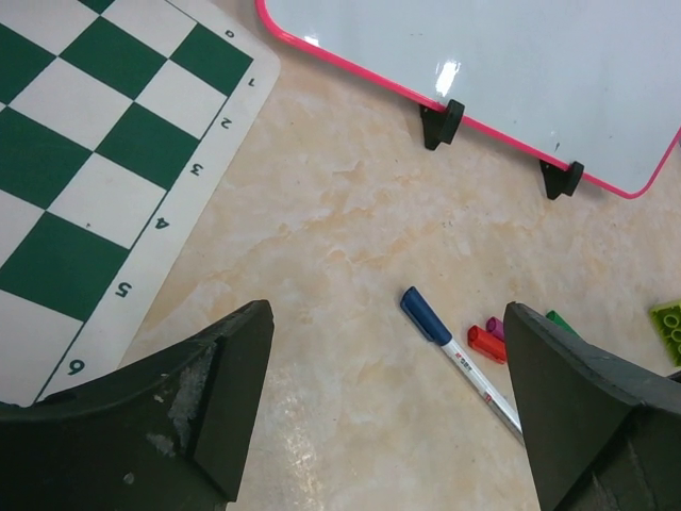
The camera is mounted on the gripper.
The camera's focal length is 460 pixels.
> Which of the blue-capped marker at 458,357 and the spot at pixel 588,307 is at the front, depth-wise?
blue-capped marker at 458,357
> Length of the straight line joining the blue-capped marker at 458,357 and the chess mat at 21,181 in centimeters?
24.5
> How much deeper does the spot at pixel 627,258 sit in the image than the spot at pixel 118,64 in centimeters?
21.1
